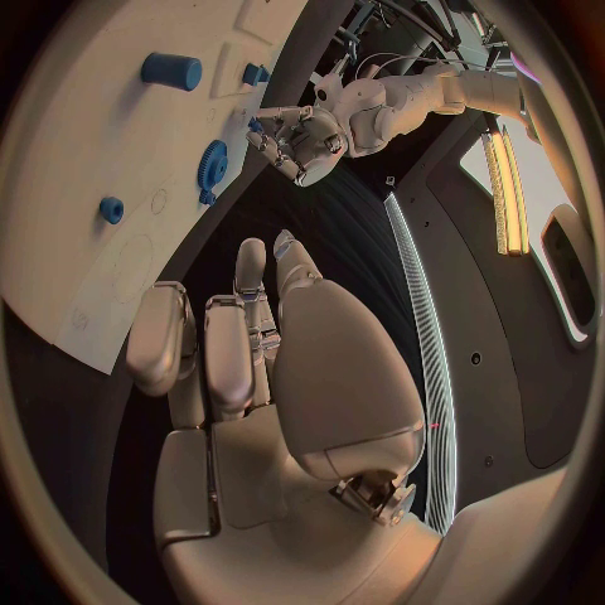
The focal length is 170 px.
[request] Distance of point (x=202, y=238) from the lens in m?
[reply] 0.326
[request] Range to point (x=397, y=270) in m?
[reply] 1.759
[request] Please report the distance between the lens and point (x=172, y=217). Report lengths in m.
[reply] 0.169
[request] Quick one: depth of point (x=378, y=238) in m?
[reply] 1.728
[request] Say which is more distant from the camera: point (x=207, y=224) or point (x=185, y=222).
[reply] point (x=207, y=224)
[request] Between point (x=207, y=224) and point (x=185, y=222), how far is it in m?
[reply] 0.120
[request] Can you measure point (x=378, y=238) to point (x=202, y=238) in m?
[reply] 1.846
[request] what is distance of point (x=175, y=178) to the camera
Report lengths in m.
[reply] 0.140
